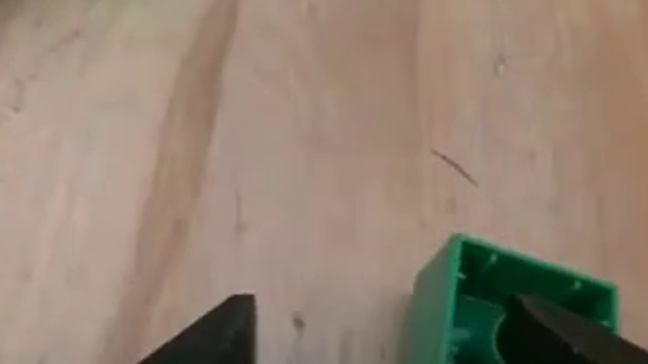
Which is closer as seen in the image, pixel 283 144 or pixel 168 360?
pixel 168 360

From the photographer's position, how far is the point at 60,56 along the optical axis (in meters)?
0.14

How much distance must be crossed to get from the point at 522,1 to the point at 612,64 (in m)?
0.03

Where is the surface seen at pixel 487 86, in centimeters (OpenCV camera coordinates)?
(4.1, -2.4, 16.7)

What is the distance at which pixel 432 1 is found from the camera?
0.18 m

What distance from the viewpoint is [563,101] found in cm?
17.1

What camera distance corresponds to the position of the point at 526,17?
0.608 ft

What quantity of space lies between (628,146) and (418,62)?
0.189 ft

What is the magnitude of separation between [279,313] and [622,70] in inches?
4.82

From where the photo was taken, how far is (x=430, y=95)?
161mm

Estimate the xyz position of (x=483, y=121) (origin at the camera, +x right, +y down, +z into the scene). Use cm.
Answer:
(3.8, -1.4, 16.1)

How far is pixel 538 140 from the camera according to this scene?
0.16 m

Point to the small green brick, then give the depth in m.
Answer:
(503,346), 0.102 m

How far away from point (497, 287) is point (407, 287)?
0.02m

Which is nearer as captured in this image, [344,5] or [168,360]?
[168,360]

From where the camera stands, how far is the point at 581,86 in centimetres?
17.6

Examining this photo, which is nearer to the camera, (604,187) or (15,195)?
(15,195)

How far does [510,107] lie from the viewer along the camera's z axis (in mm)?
165
